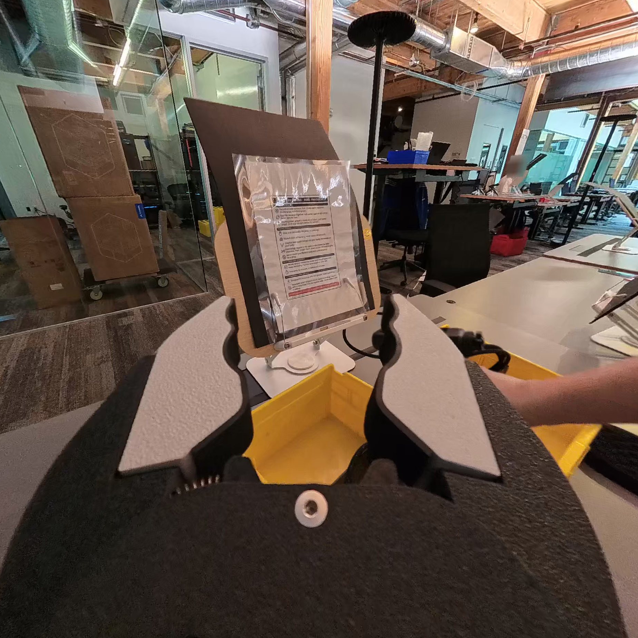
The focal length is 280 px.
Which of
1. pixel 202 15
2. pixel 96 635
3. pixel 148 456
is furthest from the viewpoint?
pixel 202 15

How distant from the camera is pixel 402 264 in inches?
130.69

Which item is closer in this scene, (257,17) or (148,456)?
(148,456)

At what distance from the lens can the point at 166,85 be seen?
10.571 ft

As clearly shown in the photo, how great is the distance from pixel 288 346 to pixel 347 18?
13.307 feet

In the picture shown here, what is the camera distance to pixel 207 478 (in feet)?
0.22

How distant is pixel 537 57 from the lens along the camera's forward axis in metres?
4.71

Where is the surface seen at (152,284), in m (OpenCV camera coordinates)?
(-1.853, -0.377, 3.044)

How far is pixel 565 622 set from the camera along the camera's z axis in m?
0.04

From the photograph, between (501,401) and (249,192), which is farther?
(249,192)

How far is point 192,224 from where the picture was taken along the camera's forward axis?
4088 mm

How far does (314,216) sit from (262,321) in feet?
0.71

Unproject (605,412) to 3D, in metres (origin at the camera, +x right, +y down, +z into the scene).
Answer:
(0.269, 0.088, 0.266)

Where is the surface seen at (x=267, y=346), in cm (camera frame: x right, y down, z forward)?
(-8.9, 4.7, 47.8)

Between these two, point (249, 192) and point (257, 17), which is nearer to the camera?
point (249, 192)

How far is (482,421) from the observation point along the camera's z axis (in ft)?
0.23

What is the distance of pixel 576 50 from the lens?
421.6 centimetres

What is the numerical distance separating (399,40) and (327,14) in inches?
50.47

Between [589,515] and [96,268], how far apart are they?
3255 millimetres

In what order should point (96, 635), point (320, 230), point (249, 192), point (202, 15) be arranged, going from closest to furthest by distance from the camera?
point (96, 635) < point (249, 192) < point (320, 230) < point (202, 15)

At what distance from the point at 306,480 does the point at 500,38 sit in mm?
7170

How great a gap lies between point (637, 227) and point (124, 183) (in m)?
3.80

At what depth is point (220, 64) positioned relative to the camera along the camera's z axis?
11.314 ft
